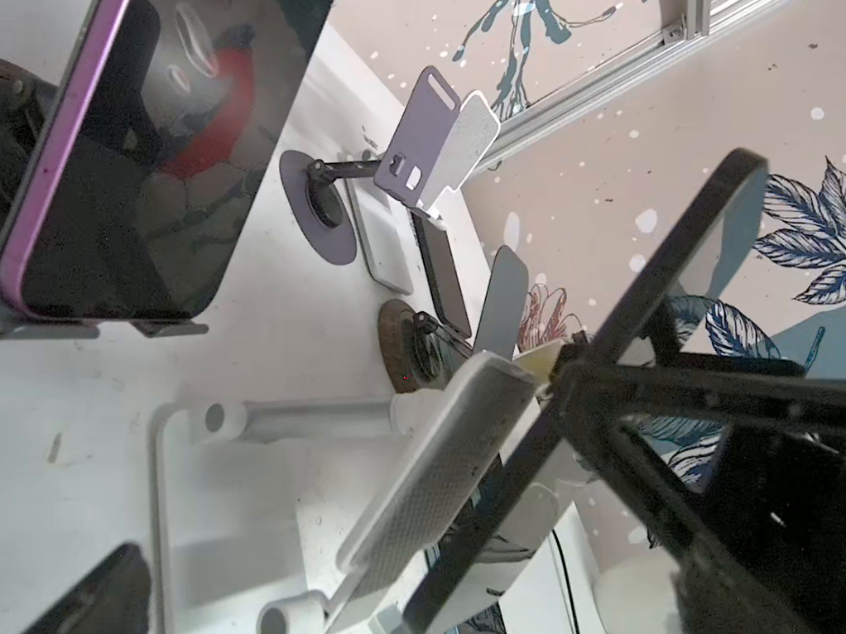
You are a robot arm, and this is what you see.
- the white stand at 436,477 distance to camera: 161 millimetres
- the white stand at 436,477 offset left or right: 8 millimetres right
